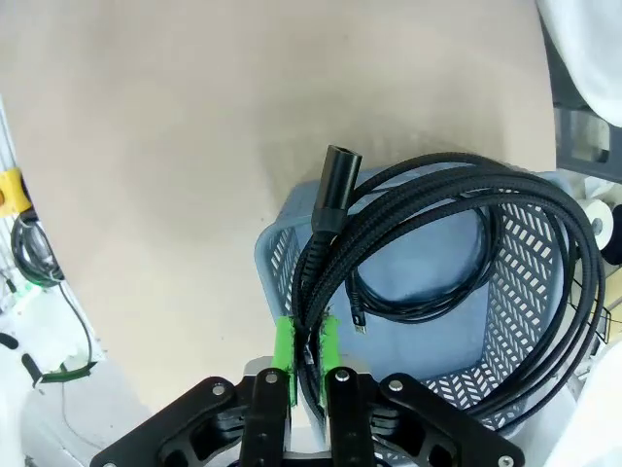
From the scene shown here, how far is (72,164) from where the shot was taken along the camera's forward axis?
0.314 m

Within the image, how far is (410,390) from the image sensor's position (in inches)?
3.95

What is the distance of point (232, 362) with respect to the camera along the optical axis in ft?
1.368

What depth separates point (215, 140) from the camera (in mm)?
308

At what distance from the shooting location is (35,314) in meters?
0.496

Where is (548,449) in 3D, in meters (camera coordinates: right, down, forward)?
(0.601, 0.523, 0.626)

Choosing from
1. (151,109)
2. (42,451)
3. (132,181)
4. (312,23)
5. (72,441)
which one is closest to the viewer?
(312,23)

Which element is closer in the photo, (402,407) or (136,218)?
(402,407)

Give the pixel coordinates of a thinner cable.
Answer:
(428,302)

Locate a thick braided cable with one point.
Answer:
[457,179]

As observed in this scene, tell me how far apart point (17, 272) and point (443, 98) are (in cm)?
76.6

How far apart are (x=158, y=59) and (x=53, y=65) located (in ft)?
0.438

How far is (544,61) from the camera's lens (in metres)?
0.264

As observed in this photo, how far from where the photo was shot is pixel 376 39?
269 millimetres

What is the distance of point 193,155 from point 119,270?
16.9 centimetres

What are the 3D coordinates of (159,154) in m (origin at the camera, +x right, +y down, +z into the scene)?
(-0.145, -0.084, 0.312)

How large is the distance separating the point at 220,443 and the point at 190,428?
1.8 cm

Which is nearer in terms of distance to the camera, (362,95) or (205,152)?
(362,95)

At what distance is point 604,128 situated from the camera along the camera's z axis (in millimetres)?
773
